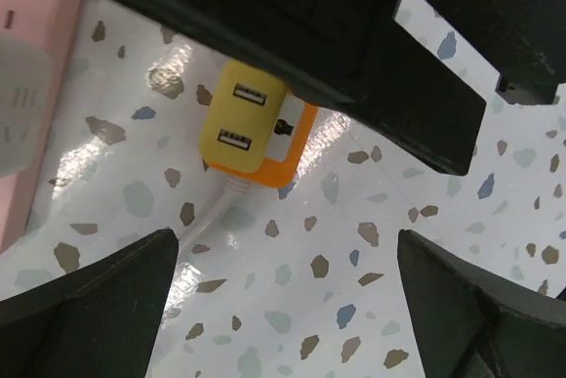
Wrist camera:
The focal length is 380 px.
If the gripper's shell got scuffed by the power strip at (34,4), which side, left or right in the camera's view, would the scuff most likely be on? left
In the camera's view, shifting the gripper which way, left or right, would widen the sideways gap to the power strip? right
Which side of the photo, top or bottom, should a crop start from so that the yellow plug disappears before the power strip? bottom
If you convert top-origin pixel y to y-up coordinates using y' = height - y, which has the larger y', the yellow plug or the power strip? the power strip
